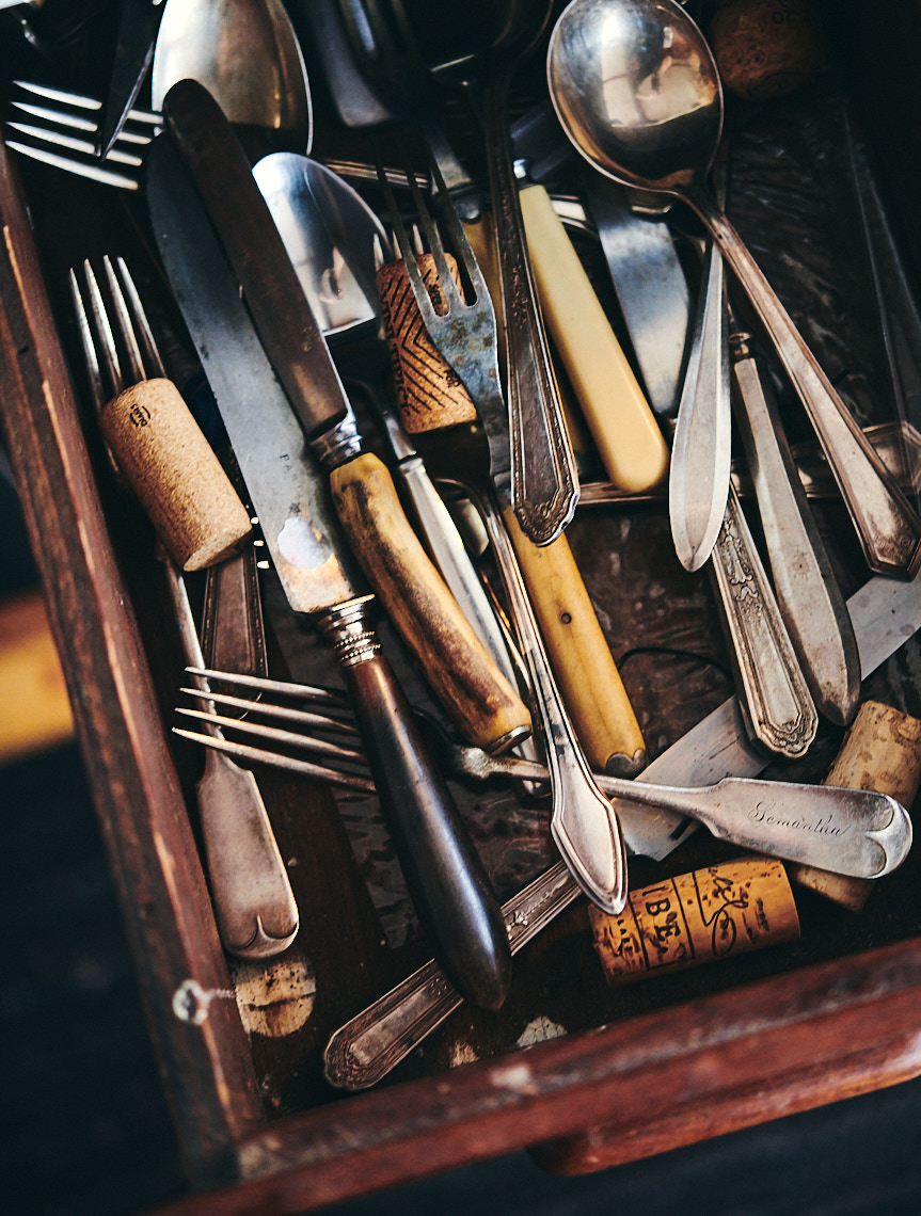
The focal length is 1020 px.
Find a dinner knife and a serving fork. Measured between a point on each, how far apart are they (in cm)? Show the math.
Dinner knife: pixel (330, 589), depth ≈ 24.4 cm
Serving fork: pixel (720, 808), depth ≈ 23.7 cm
Difference in the image plane ≈ 10.5 cm
Depth difference = 24.4 - 23.7 = 0.7 cm
Distance = √(difference in the image plane² + depth difference²) = √(10.5² + 0.7²) = 10.5 cm
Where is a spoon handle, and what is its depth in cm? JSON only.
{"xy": [527, 353], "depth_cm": 25.1}
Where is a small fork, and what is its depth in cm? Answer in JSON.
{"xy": [222, 783], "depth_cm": 24.2}
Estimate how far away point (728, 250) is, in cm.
26.4
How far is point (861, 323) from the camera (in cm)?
27.0
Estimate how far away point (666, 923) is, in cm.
23.2
